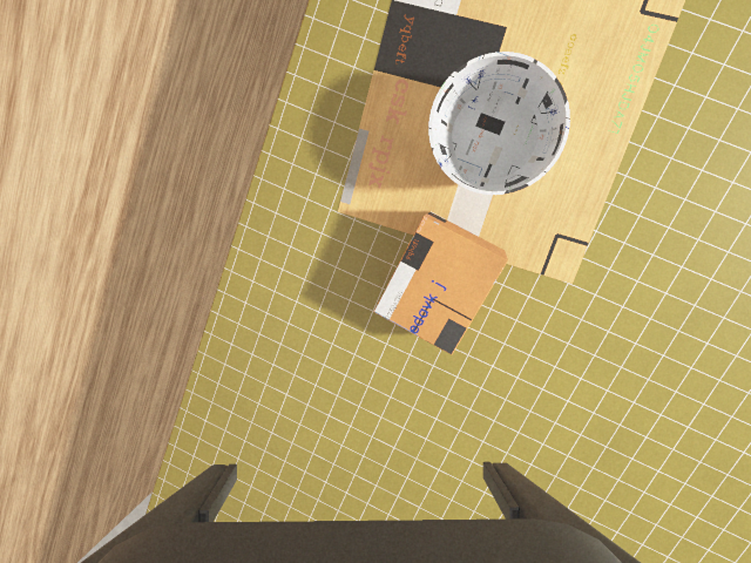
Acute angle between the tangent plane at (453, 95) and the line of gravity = 7 degrees
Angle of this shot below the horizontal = 73 degrees
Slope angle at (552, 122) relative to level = 82 degrees
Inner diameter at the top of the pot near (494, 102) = 10.2 cm
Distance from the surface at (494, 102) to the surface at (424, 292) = 19.2 cm
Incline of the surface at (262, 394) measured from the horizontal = 0 degrees
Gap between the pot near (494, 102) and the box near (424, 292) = 3.9 cm
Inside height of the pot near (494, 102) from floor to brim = 8.5 cm
